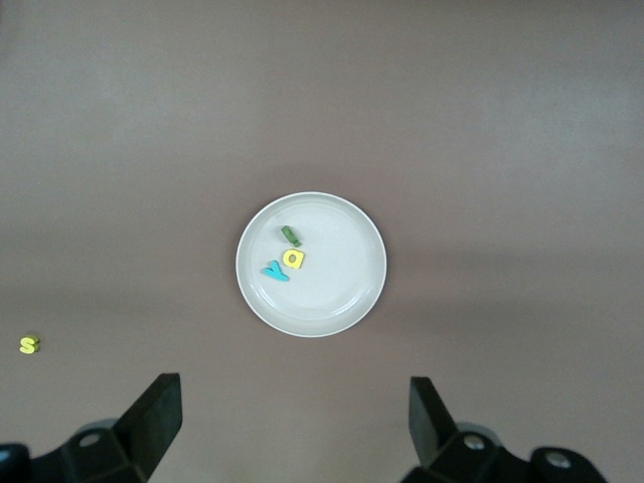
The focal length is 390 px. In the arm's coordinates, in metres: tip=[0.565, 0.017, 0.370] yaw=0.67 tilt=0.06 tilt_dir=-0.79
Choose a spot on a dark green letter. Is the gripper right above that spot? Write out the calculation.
Dark green letter: pixel (290, 236)
Where the gripper would land: (311, 240)
Error right in the image ≈ -0.028 m
Error up in the image ≈ 0.006 m
Image right, in the arm's axes = (cos(yaw), sin(yaw)) = (cos(0.67), sin(0.67)) = (0.784, 0.621)
Image up, in the arm's axes = (-sin(yaw), cos(yaw)) = (-0.621, 0.784)
Move = error right × image right + error up × image up = -0.028 × (0.784, 0.621) + 0.006 × (-0.621, 0.784) = (-0.026, -0.013) m
New position = tip + move = (0.565, 0.017) + (-0.026, -0.013) = (0.539, 0.004) m
Distance to move = √((-0.026)² + (-0.013)²) = 0.029 m
Lined up (within 0.02 m)? 0.029 ≥ 0.02, so no
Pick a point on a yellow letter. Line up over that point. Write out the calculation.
Yellow letter: pixel (294, 259)
Where the gripper would land: (311, 240)
Error right in the image ≈ -0.024 m
Error up in the image ≈ -0.026 m
Image right, in the arm's axes = (cos(yaw), sin(yaw)) = (cos(0.67), sin(0.67)) = (0.784, 0.621)
Image up, in the arm's axes = (-sin(yaw), cos(yaw)) = (-0.621, 0.784)
Move = error right × image right + error up × image up = -0.024 × (0.784, 0.621) + (-0.026) × (-0.621, 0.784) = (-0.003, -0.035) m
New position = tip + move = (0.565, 0.017) + (-0.003, -0.035) = (0.562, -0.018) m
Distance to move = √((-0.003)² + (-0.035)²) = 0.035 m
Lined up to begin with (within 0.02 m)? 0.035 ≥ 0.02, so no
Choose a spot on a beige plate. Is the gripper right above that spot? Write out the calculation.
Beige plate: pixel (347, 292)
Where the gripper would land: (311, 240)
Error right in the image ≈ 0.048 m
Error up in the image ≈ -0.074 m
Image right, in the arm's axes = (cos(yaw), sin(yaw)) = (cos(0.67), sin(0.67)) = (0.784, 0.621)
Image up, in the arm's axes = (-sin(yaw), cos(yaw)) = (-0.621, 0.784)
Move = error right × image right + error up × image up = 0.048 × (0.784, 0.621) + (-0.074) × (-0.621, 0.784) = (0.084, -0.028) m
New position = tip + move = (0.565, 0.017) + (0.084, -0.028) = (0.649, -0.011) m
Distance to move = √(0.084² + (-0.028)²) = 0.089 m
Lined up (within 0.02 m)? 0.089 ≥ 0.02, so no
